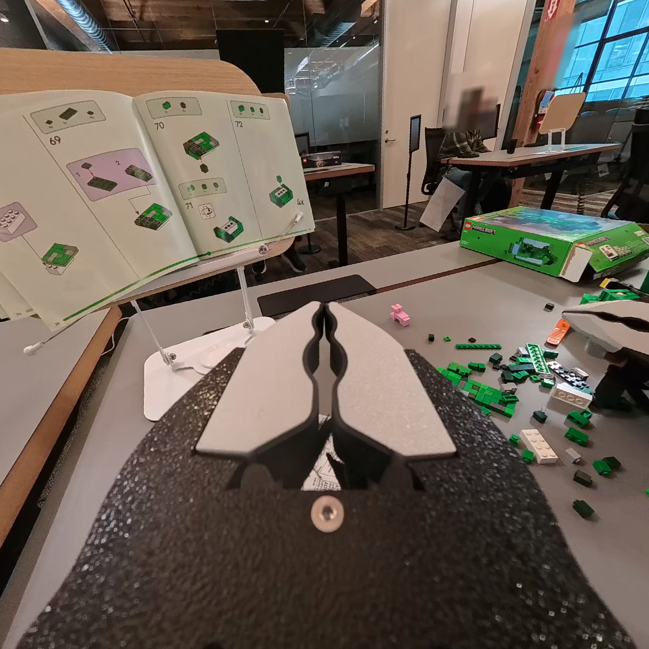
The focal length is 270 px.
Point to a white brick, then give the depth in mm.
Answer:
(539, 446), 275 mm

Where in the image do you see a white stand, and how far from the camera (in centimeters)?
(196, 365), 42.8 centimeters

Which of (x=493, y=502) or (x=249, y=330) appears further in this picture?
(x=249, y=330)

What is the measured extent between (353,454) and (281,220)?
0.383 metres

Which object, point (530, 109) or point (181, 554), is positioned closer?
point (181, 554)

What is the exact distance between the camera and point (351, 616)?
3.9 cm

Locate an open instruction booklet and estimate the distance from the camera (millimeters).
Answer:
(140, 182), 283 millimeters

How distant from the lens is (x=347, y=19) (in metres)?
3.047

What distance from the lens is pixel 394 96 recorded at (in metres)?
3.569

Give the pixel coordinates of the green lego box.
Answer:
(555, 242)

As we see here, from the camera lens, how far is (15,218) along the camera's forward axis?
0.817ft

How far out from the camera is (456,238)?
286.3 centimetres

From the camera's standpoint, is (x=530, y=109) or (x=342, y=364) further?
(x=530, y=109)

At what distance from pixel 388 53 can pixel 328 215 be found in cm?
196.6

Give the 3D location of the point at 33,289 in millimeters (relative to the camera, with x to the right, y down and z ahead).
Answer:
(-279, -33, 261)

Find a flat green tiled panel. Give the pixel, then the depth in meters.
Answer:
(488, 393), 0.341 meters

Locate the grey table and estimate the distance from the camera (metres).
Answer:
(439,316), 0.502 metres

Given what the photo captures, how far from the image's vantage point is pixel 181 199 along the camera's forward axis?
323 millimetres

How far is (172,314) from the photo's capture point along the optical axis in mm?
587

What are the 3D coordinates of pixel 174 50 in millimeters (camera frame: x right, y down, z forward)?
(-1532, -2790, 2777)

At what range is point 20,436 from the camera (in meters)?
0.292

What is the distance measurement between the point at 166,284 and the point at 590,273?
754mm
